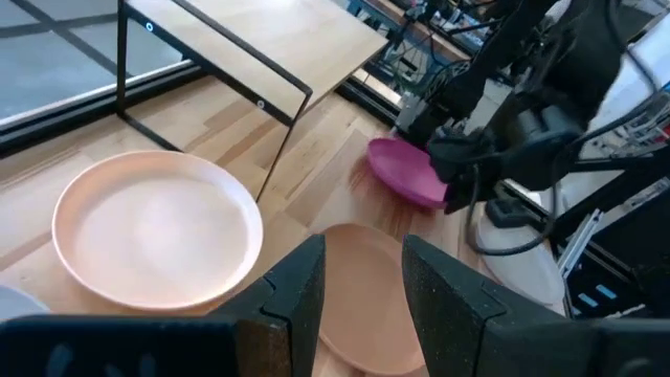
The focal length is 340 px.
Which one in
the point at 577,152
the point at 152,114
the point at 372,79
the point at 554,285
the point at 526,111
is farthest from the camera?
the point at 372,79

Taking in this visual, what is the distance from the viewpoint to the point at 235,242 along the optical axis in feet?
1.23

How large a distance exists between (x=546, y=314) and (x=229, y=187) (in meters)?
0.39

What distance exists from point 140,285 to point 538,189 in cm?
41.0

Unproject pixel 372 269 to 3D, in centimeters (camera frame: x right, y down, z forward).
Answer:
(4.6, 10.2, 44.3)

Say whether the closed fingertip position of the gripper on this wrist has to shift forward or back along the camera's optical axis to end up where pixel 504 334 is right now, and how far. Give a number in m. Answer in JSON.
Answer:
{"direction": "back", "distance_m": 0.056}

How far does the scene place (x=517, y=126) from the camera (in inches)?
14.33

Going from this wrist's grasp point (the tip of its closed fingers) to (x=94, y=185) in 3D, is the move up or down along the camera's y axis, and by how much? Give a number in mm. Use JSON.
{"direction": "up", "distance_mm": 25}

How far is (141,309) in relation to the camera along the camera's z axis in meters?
0.28

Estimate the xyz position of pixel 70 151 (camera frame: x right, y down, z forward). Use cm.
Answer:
(-28.2, -4.3, 35.5)

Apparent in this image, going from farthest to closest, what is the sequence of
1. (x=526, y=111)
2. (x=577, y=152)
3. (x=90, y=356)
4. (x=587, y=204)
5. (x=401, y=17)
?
1. (x=401, y=17)
2. (x=587, y=204)
3. (x=526, y=111)
4. (x=577, y=152)
5. (x=90, y=356)

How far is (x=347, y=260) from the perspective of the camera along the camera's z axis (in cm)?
43.5

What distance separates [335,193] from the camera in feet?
1.68

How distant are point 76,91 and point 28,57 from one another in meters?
0.27

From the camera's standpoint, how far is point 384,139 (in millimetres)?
636

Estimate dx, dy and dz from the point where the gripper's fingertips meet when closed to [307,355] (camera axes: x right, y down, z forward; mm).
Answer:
(-17, 18, -33)

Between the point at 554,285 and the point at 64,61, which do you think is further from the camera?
the point at 64,61

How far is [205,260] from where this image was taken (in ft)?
1.13

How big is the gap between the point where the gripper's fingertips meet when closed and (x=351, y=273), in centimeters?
32.5

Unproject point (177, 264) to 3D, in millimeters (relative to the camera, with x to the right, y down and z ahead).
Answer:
(-156, 71, 330)

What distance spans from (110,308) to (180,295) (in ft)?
0.18

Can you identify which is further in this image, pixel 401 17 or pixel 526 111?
pixel 401 17

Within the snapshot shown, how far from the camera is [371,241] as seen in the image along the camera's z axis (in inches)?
18.59

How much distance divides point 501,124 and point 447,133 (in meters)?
0.09

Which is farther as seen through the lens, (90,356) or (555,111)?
(555,111)

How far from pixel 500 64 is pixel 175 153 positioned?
540mm

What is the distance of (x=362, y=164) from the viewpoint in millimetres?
593
